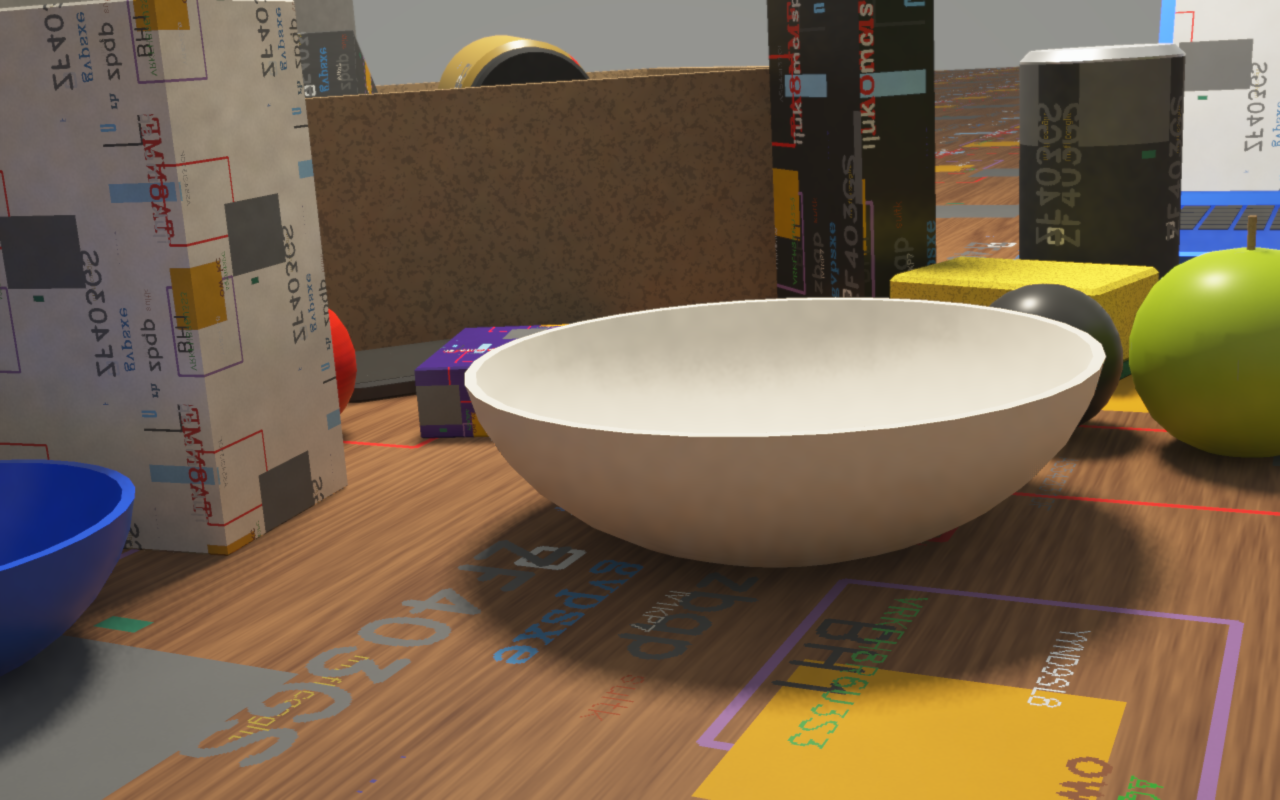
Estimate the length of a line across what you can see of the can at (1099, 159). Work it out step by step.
Actual size ≈ 6.4 cm
Endpoints: (1019, 157), (1181, 162)
Size in the image = √((1181 - 1019)² + (162 - 157)²) = 162 px
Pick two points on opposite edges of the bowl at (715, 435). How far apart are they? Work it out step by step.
Actual size ≈ 14.4 cm
Endpoints: (495, 444), (1078, 421)
Size in the image = √((1078 - 495)² + (444 - 421)²) = 583 px
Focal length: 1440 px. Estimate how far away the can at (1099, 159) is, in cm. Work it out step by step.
Distance = focal length × actual size / size in the image = 1440 × 6.4 / 162 = 56.9 cm
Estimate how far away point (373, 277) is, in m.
0.663
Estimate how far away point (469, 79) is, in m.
0.745
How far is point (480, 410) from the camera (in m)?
0.371
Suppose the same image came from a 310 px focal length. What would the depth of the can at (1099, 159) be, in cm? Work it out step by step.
Distance = focal length × actual size / size in the image = 310 × 6.4 / 162 = 12.2 cm
